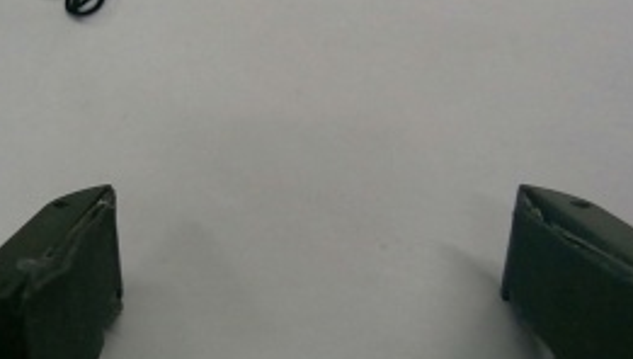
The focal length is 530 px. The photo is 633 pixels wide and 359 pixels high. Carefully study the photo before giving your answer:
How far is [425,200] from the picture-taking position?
4.87 inches

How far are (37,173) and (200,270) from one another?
0.158 feet

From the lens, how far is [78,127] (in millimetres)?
129

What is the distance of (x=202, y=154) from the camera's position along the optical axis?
0.126 m

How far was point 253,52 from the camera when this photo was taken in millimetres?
150

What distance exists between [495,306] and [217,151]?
0.071 m

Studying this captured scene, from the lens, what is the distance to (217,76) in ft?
0.468

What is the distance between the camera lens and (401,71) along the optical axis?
0.488 feet

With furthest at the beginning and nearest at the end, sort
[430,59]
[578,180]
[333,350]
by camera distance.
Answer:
[430,59], [578,180], [333,350]

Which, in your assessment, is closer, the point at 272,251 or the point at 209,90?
the point at 272,251

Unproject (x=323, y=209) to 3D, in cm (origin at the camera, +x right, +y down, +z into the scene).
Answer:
(0.1, 0.7, 12.0)

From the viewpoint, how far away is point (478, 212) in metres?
0.123

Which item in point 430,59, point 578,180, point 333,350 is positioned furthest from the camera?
point 430,59

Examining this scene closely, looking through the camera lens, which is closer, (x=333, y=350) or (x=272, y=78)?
(x=333, y=350)

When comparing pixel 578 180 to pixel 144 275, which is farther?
pixel 578 180

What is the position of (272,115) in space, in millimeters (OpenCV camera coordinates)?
(-11, -16, 135)

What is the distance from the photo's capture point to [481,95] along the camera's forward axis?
0.145 m

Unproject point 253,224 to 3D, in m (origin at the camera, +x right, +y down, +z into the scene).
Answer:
(-0.014, 0.010, 0.116)

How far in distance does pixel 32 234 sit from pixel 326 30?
10.9 cm

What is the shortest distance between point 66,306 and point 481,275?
0.268ft

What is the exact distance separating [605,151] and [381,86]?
0.057m

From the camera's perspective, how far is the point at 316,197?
0.398 feet
